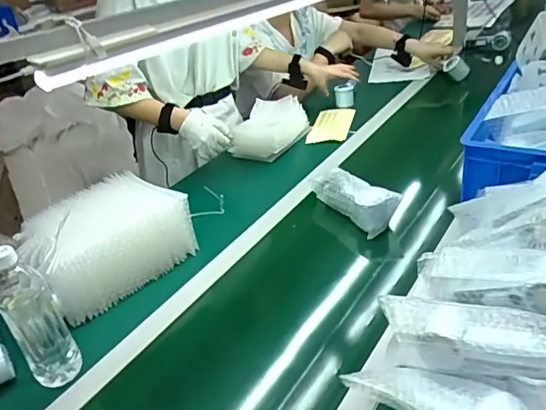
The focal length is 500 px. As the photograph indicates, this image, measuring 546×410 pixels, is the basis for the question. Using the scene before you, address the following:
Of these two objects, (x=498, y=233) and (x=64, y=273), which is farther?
(x=64, y=273)

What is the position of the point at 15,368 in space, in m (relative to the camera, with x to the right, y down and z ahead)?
(-0.376, 0.238, 0.735)

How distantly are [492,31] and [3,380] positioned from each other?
1791 millimetres

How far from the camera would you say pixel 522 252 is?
22.90 inches

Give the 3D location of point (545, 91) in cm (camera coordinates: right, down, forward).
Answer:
(44.0, -18.2, 81.3)

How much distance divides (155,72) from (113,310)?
54.2cm

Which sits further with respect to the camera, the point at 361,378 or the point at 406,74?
the point at 406,74

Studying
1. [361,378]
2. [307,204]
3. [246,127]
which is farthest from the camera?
[246,127]

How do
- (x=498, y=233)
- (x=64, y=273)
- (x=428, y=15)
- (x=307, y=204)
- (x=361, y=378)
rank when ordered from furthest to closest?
(x=428, y=15) → (x=307, y=204) → (x=64, y=273) → (x=498, y=233) → (x=361, y=378)

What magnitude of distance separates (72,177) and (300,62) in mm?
832

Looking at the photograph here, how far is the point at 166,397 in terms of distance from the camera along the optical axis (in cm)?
101.2

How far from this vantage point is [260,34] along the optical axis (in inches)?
64.08

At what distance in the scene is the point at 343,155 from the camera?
1.25 m

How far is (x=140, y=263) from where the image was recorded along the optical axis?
34.18 inches

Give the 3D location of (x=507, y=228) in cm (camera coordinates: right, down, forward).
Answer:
(29.8, 2.9, 64.0)

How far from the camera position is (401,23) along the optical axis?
7.106ft

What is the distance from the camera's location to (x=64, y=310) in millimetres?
796

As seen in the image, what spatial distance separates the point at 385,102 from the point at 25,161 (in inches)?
50.20

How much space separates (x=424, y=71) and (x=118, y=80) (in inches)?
37.13

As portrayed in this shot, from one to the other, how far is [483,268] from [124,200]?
0.62 m

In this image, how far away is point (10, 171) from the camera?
5.903ft

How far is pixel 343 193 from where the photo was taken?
0.97 metres
